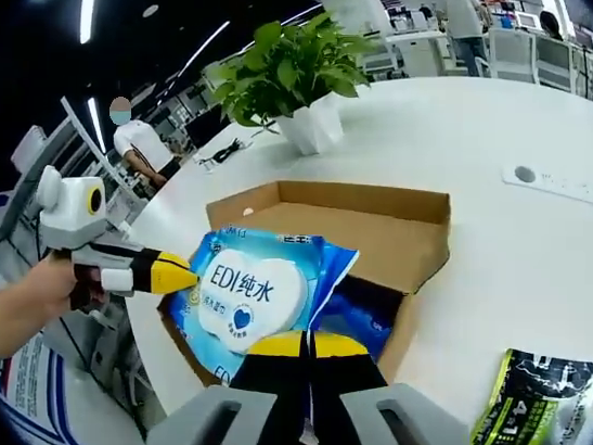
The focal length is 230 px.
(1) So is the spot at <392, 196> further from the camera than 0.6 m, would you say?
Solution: no
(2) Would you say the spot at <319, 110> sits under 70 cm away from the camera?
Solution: yes
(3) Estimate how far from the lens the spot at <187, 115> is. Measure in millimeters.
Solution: 5406
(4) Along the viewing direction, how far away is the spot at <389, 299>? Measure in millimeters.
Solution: 157
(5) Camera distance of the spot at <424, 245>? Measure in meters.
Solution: 0.201
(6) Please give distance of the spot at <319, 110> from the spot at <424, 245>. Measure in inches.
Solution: 14.9
